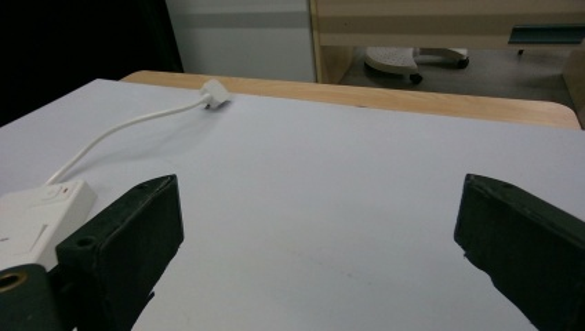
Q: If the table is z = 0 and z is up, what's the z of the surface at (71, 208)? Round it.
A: 2 cm
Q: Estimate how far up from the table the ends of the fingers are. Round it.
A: 13 cm
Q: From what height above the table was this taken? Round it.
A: 20 cm
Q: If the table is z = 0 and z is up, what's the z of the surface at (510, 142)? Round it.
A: 0 cm
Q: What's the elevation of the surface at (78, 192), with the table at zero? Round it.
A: 2 cm
